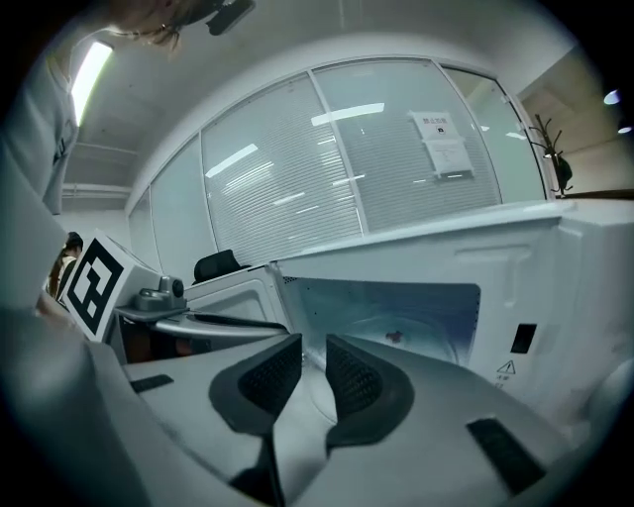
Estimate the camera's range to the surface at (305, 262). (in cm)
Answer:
18.8
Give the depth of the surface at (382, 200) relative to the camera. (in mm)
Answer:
781
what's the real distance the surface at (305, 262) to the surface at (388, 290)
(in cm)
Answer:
28.9
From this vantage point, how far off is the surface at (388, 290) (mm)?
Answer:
375
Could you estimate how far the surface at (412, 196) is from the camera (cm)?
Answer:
73.9
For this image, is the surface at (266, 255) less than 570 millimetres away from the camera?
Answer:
no
